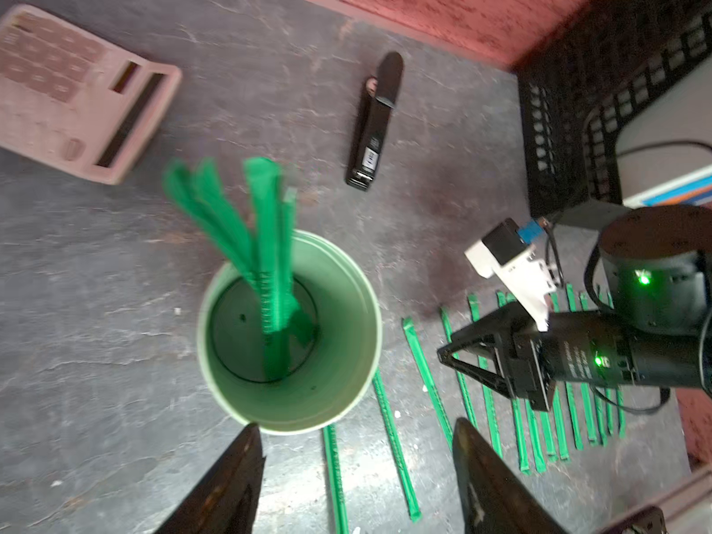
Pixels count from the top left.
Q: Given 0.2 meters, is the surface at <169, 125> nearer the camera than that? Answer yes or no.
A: no
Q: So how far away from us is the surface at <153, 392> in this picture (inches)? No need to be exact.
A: 10 inches
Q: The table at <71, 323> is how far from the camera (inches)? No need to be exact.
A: 10 inches
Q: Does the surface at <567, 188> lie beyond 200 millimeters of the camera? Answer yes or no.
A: yes
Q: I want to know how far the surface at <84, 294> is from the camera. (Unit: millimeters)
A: 257 millimeters
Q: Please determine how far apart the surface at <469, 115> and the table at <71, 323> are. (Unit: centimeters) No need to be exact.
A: 55 centimeters
